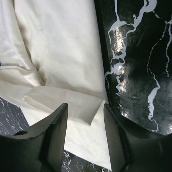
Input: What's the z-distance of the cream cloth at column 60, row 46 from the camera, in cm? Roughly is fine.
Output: ~18cm
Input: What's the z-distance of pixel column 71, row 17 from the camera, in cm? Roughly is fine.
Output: ~15cm
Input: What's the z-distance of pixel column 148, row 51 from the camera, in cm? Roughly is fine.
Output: ~13cm
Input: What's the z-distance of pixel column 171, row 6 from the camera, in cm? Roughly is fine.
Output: ~10cm
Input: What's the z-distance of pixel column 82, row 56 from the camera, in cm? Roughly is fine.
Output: ~17cm
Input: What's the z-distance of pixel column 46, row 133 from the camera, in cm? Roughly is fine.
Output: ~7cm
